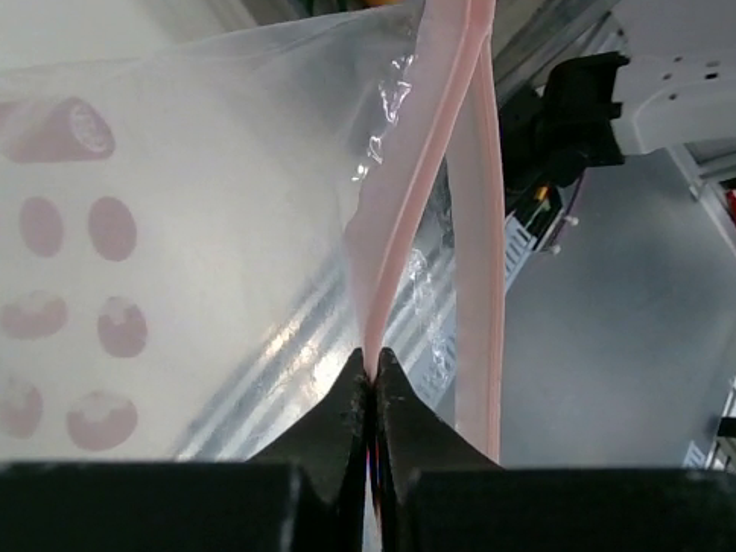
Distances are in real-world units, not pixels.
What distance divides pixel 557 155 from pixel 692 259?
397 mm

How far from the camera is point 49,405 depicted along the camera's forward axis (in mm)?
355

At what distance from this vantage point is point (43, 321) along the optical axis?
1.179ft

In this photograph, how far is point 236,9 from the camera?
0.462 m

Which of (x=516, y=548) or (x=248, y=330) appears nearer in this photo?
(x=516, y=548)

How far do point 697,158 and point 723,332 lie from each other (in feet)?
0.795

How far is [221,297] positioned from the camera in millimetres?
426

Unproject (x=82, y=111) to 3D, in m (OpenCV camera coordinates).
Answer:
(-0.189, -0.109, 0.388)

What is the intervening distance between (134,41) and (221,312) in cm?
20.1

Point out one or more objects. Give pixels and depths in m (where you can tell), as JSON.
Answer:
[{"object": "bag", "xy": [192, 193], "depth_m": 0.423}, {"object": "zipper", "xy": [411, 178]}]

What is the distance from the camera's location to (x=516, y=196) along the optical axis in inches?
23.12

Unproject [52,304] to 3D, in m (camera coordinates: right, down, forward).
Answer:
(-0.196, 0.018, 0.363)

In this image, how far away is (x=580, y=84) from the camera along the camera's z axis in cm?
46.5

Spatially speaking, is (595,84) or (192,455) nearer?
(192,455)

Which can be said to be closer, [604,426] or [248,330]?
[248,330]

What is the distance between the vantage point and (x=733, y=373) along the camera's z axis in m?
0.789

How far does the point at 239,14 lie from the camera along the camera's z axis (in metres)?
0.463

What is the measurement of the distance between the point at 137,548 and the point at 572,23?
2.574ft
